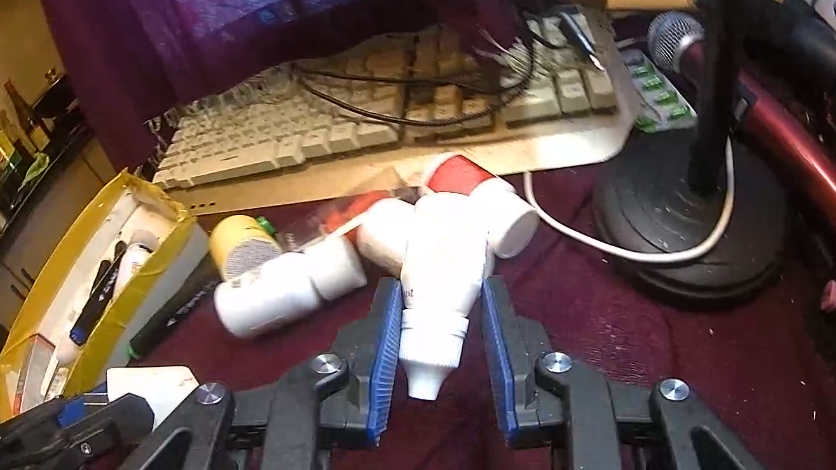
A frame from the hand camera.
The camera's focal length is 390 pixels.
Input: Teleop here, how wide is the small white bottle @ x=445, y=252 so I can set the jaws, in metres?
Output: Approximately 0.022 meters.
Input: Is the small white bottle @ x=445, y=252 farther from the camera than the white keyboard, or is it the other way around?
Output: The white keyboard.
